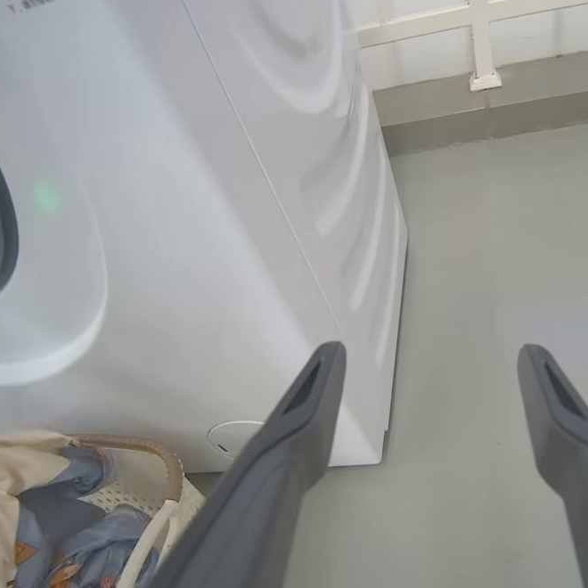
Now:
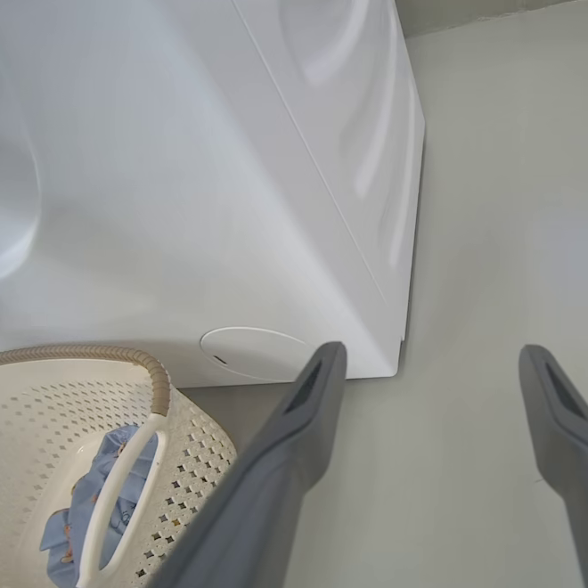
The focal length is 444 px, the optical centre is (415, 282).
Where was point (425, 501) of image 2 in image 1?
[403, 583]
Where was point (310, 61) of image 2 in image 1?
[322, 213]
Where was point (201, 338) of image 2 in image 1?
[210, 430]
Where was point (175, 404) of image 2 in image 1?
[185, 490]
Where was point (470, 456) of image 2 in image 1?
[444, 540]
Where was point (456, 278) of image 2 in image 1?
[433, 374]
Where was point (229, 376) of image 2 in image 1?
[227, 464]
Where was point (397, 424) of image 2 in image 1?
[379, 510]
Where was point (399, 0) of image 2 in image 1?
[387, 127]
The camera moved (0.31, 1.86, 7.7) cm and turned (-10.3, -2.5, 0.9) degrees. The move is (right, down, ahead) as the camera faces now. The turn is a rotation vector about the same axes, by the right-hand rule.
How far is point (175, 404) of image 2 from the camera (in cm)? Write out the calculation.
In image 1: (185, 490)
Lens distortion: small
Without the rotation = (185, 490) rotated by (10.3, 2.5, -0.9) degrees = (225, 399)
Parallax in x = 225 - 175 = 50 px
Pixels from centre = 225 - 415 = -190 px
Depth = (focal length * move right - pixels from centre * move ahead) / parallax = (444 * 0.31 - (-190) * 7.7) / 50 = (137.64 - (-1463)) / 50 = 1600.64 / 50 = 32.0 cm
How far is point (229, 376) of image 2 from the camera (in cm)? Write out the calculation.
In image 1: (227, 464)
Lens distortion: small
Without the rotation = (227, 464) rotated by (10.3, 2.5, -0.9) degrees = (261, 377)
Parallax in x = 261 - 229 = 32 px
Pixels from centre = 261 - 415 = -154 px
Depth = (focal length * move right - pixels from centre * move ahead) / parallax = (444 * 0.31 - (-154) * 7.7) / 32 = (137.64 - (-1185.8)) / 32 = 1323.44 / 32 = 41.4 cm
